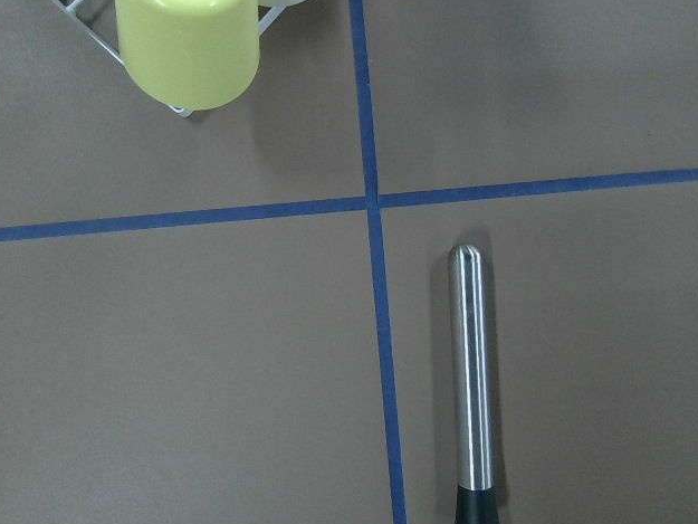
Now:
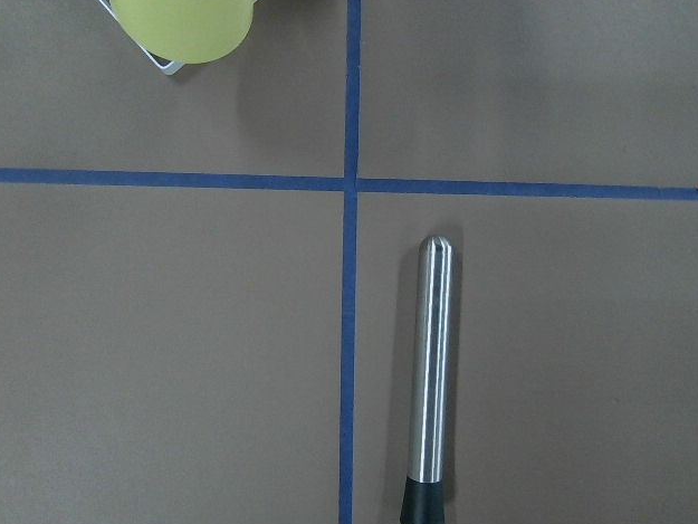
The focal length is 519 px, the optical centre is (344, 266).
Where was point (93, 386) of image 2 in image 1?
[145, 422]
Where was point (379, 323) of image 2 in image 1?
[414, 336]
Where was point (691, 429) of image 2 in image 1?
out of view
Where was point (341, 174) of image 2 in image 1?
[362, 193]
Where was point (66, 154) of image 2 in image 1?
[97, 204]
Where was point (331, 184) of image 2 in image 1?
[353, 204]
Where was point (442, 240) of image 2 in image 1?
[470, 248]
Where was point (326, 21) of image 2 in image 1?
[332, 44]
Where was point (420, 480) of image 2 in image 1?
[471, 488]
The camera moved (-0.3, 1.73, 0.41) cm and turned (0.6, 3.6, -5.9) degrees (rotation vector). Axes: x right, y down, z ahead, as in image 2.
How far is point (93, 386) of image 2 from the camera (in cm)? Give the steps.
Same point in image 1: (145, 422)
Lens distortion: small
Without the rotation = (145, 422) rotated by (-0.6, -3.6, 5.9) degrees = (90, 409)
Parallax in y = 409 - 386 = 23 px
Pixels from centre = 409 - 266 = 143 px
Depth = (focal length * move down - pixels from centre * move ahead) / parallax = (519 * 1.73 - 143 * 0.41) / 23 = (897.87 - 58.63) / 23 = 839.24 / 23 = 36.5 cm
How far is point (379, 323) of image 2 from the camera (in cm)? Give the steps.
Same point in image 1: (414, 336)
Lens distortion: small
Without the rotation = (414, 336) rotated by (-0.6, -3.6, 5.9) degrees = (373, 346)
Parallax in y = 346 - 323 = 23 px
Pixels from centre = 346 - 266 = 80 px
Depth = (focal length * move down - pixels from centre * move ahead) / parallax = (519 * 1.73 - 80 * 0.41) / 23 = (897.87 - 32.8) / 23 = 865.07 / 23 = 37.6 cm
